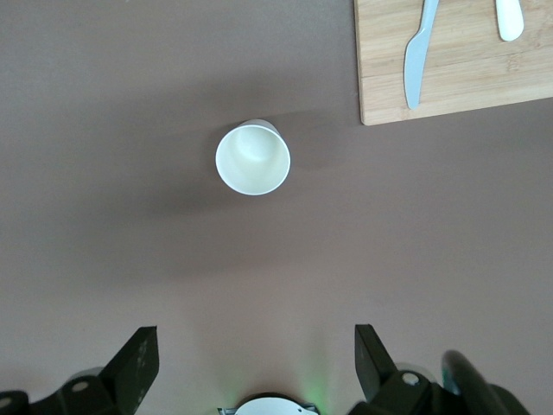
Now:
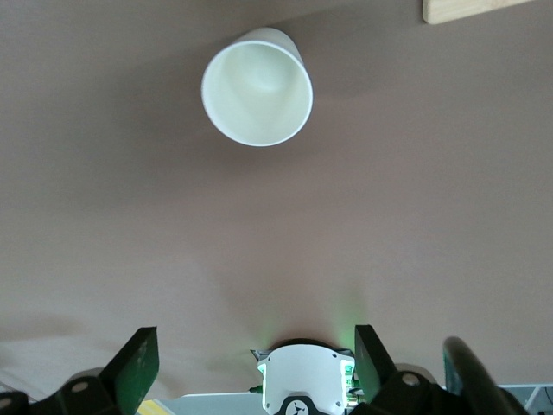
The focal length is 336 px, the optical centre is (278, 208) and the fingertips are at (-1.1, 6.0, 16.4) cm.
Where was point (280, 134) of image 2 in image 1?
[265, 187]
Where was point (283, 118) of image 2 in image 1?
[268, 177]
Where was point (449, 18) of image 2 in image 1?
[377, 123]
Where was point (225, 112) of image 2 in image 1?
[227, 170]
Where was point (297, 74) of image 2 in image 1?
[280, 149]
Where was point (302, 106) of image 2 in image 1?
[282, 169]
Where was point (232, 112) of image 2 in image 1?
[231, 171]
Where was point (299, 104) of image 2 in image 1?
[280, 168]
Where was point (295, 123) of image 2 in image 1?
[276, 180]
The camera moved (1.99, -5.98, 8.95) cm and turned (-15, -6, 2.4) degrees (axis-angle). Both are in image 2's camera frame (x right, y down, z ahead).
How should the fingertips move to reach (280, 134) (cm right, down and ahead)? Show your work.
Match in image 1: (265, 187)
Lens distortion: small
With the camera's turn undone = (265, 187) rotated by (15, 6, -2.4) degrees = (298, 95)
Disparity in y = 95 - 134 = -39 px
Pixels from centre = 95 - 208 = -113 px
Depth = (focal length · move down - pixels from centre · move ahead) / disparity = (336 · (-5.98) - (-113) · 8.95) / (-39) = (-2009.28 - (-1011.35)) / (-39) = -997.93 / (-39) = 25.6 cm
Right of the camera = (x - centre x) · depth / focal length = (280 - 278) · 25.6 / 336 = 0.2 cm
Down from the camera = (y - centre y) · depth / focal length = (134 - 208) · 25.6 / 336 = -5.6 cm
Offset = (right, down, depth) - fingertips = (0.2, -5.6, 25.6) - (-1.1, 6.0, 16.4) = (1.3, -11.6, 9.2) cm
Between the fingers? no
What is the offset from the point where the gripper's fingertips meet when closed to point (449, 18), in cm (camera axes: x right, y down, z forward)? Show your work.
Match in image 1: (377, 123)
Lens distortion: small, but the shift is too small to rely on once the turn is undone
Depth ≈ 25.0 cm
Right of the camera ≈ 12.9 cm
Down from the camera ≈ -14.4 cm
Offset = (right, down, depth) - fingertips = (12.9, -14.4, 25.0) - (-1.1, 6.0, 16.4) = (14.0, -20.4, 8.6) cm
Between the fingers? no
